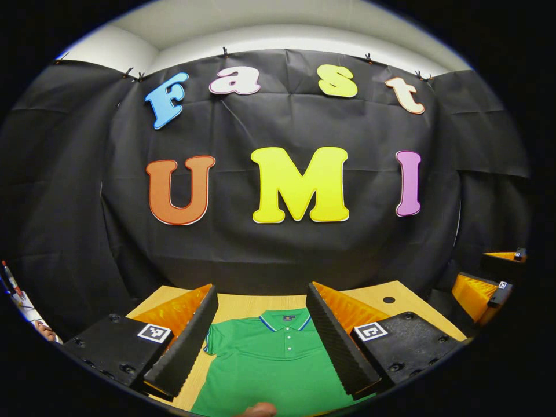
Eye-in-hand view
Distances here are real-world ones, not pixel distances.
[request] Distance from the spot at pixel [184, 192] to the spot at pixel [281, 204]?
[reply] Somewhere around 37.7 cm.
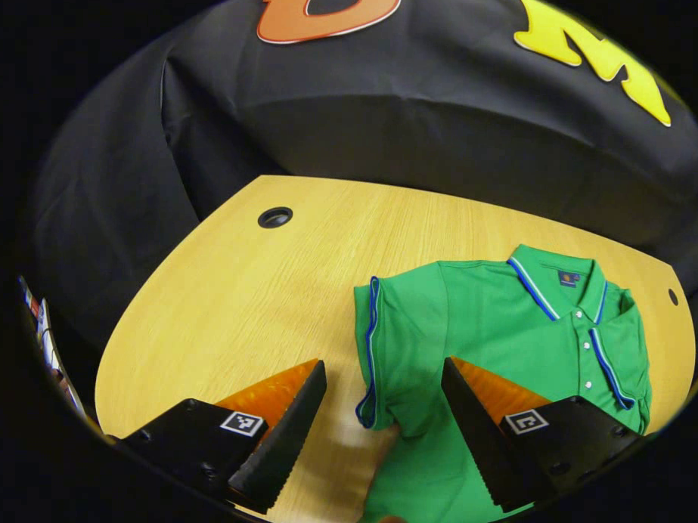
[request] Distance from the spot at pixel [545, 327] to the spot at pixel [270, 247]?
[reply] Somewhere around 32.9 cm.
